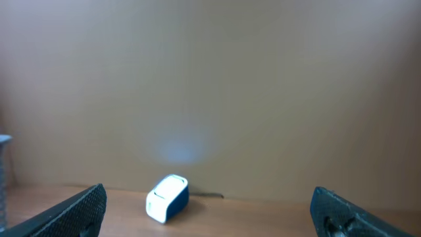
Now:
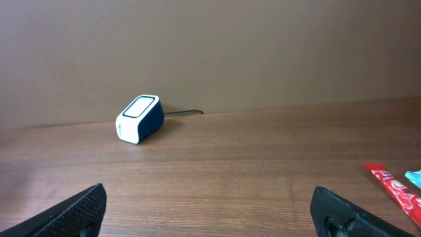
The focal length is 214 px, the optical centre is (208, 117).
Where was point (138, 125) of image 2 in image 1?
[167, 207]
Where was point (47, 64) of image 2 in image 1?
[98, 137]
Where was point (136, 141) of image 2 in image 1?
[163, 221]
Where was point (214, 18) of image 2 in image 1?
[242, 122]
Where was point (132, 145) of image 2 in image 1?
[159, 223]
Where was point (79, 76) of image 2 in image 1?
[121, 150]
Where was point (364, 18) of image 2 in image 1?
[370, 138]
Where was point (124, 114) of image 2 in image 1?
[155, 192]
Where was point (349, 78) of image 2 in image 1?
[360, 185]
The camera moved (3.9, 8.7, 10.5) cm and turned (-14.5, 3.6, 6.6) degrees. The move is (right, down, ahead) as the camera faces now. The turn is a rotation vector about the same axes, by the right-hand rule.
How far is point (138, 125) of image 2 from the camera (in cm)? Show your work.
Match in image 1: (167, 207)
Lens distortion: small
Without the rotation = (167, 207) rotated by (14.5, -3.6, -6.6) degrees = (163, 154)
Shift in y = 154 - 125 = 29 px
Pixels from centre = 154 - 117 = 37 px
Depth = (focal length * move down - pixels from centre * move ahead) / shift = (214 * 8.7 - 37 * 10.5) / 29 = (1861.8 - 388.5) / 29 = 1473.3 / 29 = 50.8 cm
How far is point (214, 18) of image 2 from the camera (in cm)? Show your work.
Match in image 1: (242, 122)
Lens distortion: small
Without the rotation = (242, 122) rotated by (14.5, -3.6, -6.6) degrees = (226, 64)
Shift in y = 64 - 18 = 46 px
Pixels from centre = 64 - 117 = -53 px
Depth = (focal length * move down - pixels from centre * move ahead) / shift = (214 * 8.7 - (-53) * 10.5) / 46 = (1861.8 - (-556.5)) / 46 = 2418.3 / 46 = 52.6 cm
